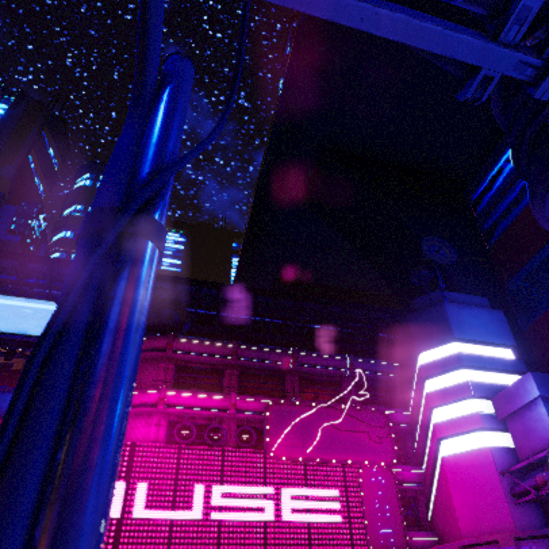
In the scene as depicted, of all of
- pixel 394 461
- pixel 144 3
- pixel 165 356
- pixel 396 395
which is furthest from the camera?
pixel 396 395

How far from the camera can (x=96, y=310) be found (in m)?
0.75

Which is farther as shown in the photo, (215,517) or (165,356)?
(165,356)

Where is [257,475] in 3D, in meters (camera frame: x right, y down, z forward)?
(-1.11, 13.36, 27.30)

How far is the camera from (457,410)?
31.0m

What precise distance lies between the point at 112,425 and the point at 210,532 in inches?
1121

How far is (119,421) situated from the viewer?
24.7 inches

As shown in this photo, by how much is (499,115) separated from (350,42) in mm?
24026

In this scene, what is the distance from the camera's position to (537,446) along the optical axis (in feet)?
84.3

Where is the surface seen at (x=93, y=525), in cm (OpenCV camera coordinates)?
(-23, 32, 53)

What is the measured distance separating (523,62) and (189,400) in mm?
30047

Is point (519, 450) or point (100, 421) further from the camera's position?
point (519, 450)

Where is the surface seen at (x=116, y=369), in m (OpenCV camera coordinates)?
(-0.24, 0.15, 0.67)

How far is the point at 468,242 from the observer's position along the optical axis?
2022 inches

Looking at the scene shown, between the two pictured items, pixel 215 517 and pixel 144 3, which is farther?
pixel 215 517

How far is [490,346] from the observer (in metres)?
35.0

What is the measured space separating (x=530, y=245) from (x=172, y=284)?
112 ft

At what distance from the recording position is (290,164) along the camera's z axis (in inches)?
2365

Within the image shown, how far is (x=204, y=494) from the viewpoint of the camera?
25772mm

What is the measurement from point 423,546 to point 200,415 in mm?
18020

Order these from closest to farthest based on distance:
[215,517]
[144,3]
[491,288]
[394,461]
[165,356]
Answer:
[144,3], [215,517], [394,461], [165,356], [491,288]

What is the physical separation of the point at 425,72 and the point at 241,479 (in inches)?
1843

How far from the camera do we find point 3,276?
41.6m
